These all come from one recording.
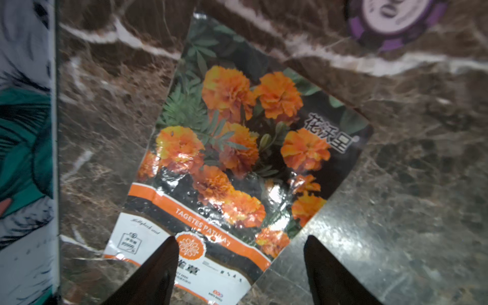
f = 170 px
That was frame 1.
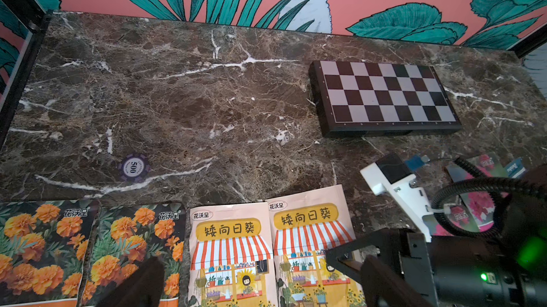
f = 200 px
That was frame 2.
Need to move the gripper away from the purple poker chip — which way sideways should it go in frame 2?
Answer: right
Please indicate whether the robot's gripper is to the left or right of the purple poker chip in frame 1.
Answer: left
